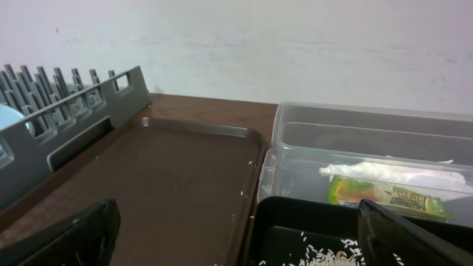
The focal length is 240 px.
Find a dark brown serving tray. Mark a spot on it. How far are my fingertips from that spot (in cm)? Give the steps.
Where the fingertips would meet: at (233, 220), depth ≈ 9.5 cm
Dark brown serving tray: at (176, 167), depth ≈ 39.1 cm
Ahead = object depth - fingertip depth = 39.1 - 9.5 = 29.6 cm
Right of the fingertips ≈ -9.4 cm
Down from the fingertips ≈ 2.3 cm
Distance = sqrt(ahead^2 + right^2 + down^2) = sqrt(29.6^2 + (-9.4)^2 + 2.3^2) = 31.1 cm
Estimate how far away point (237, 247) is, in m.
0.267
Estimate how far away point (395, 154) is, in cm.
36.3
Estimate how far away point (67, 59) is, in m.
0.718
